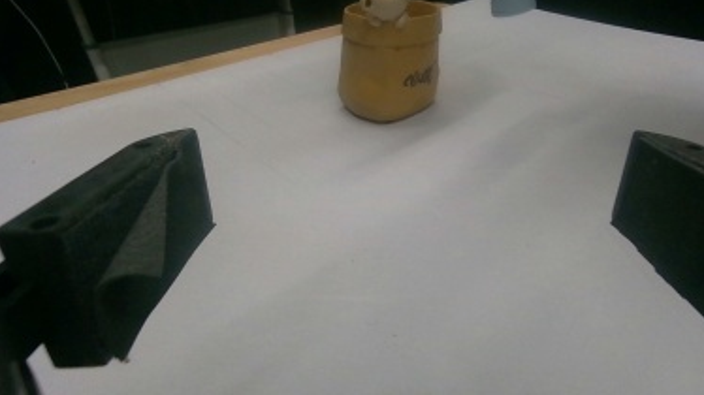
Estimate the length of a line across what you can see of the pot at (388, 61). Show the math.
Real size ≈ 10.7 cm
Edge pixels: (340, 45), (438, 49)
Size in pixels = √((438 - 340)² + (49 - 45)²) = 98 px
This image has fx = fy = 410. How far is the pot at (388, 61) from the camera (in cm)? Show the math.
Distance = focal length · real size / size in pixels = 410 · 10.7 / 98 = 44.8 cm
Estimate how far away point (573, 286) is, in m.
0.259
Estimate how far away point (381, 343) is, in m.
0.228
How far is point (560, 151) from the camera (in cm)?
39.8
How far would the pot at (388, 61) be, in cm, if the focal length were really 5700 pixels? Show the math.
Distance = focal length · real size / size in pixels = 5700 · 10.7 / 98 = 622.3 cm
